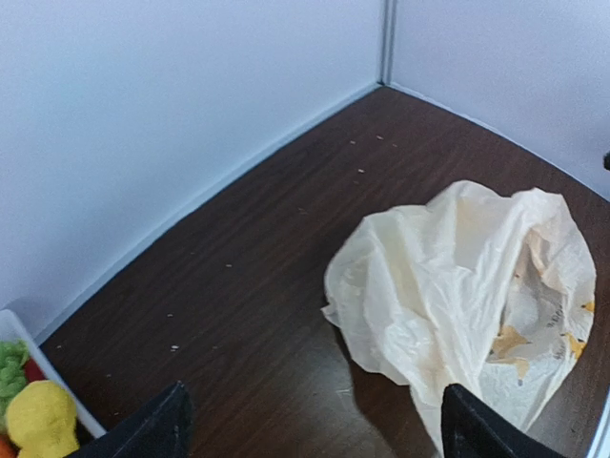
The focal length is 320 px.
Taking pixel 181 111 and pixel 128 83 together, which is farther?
pixel 181 111

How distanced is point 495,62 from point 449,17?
0.145 meters

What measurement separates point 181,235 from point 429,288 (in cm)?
39.0

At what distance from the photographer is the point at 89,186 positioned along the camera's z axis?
0.371 metres

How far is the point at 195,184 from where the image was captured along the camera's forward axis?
529 mm

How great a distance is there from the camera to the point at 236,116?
0.521 m

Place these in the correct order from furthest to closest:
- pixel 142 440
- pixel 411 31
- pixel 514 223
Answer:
pixel 411 31 > pixel 514 223 > pixel 142 440

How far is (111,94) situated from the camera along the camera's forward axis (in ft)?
1.100

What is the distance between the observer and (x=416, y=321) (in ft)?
0.770

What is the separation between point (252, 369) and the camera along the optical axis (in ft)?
1.171

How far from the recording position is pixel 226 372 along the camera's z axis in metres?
0.355

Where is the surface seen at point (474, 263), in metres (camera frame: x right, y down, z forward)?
(0.142, 0.022, 0.259)

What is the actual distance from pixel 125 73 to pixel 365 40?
56.6 centimetres

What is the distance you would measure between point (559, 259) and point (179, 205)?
593 millimetres

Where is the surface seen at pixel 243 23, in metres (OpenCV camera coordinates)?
(-0.111, -0.342, 0.424)

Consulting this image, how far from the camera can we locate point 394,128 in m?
0.632

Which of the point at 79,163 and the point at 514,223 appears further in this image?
the point at 79,163

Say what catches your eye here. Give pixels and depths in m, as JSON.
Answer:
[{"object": "bag", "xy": [457, 277], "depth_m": 0.253}]
